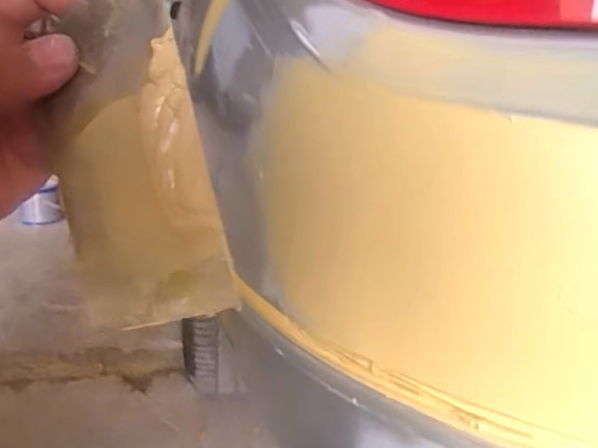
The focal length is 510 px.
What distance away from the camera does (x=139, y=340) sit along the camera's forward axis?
1241mm

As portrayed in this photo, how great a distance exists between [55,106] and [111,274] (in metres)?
0.07

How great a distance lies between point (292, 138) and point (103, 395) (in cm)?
93.3

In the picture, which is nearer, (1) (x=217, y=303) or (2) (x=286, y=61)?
(1) (x=217, y=303)

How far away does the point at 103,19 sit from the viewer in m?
0.20

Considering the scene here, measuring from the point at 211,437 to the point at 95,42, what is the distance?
0.87m

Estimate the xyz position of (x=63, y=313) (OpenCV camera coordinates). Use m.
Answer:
(-0.640, 0.239, 1.385)

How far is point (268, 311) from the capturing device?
35.5 cm

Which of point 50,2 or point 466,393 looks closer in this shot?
point 50,2

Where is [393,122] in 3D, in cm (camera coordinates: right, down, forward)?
(4.6, -5.0, 24.5)

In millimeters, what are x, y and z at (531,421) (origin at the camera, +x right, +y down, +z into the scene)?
(96, 81, 220)

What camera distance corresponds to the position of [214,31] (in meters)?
0.37

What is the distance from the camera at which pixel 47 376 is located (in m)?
1.12

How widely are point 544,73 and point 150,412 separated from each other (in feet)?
3.22

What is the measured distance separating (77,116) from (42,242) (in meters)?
2.11

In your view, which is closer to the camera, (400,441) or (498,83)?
(498,83)

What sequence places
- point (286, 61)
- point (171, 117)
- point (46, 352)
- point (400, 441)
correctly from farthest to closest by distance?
point (46, 352) → point (286, 61) → point (400, 441) → point (171, 117)

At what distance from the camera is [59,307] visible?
1409 millimetres

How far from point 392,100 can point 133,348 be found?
1.13 metres

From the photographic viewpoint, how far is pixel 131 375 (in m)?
1.14

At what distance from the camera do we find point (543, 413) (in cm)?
21.7

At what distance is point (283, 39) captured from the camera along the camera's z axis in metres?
0.29

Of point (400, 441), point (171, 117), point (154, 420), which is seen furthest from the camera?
point (154, 420)
